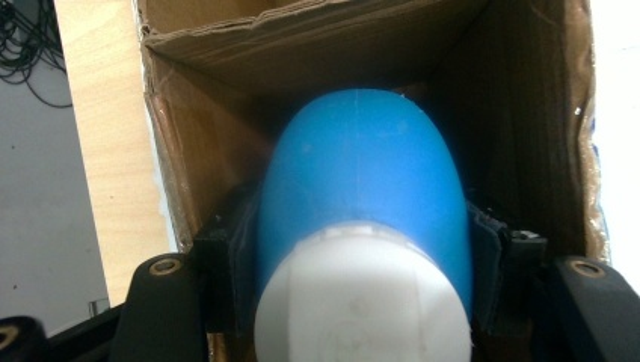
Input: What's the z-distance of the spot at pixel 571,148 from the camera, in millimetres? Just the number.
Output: 74
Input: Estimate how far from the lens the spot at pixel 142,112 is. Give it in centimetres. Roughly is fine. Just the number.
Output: 29
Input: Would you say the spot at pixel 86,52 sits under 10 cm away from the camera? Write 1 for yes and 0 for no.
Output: 0
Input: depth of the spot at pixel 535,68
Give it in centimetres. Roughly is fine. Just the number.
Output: 8
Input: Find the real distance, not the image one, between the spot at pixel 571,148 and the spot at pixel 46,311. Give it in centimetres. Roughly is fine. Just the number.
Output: 152
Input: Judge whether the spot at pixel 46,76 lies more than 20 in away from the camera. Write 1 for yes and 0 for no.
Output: 1
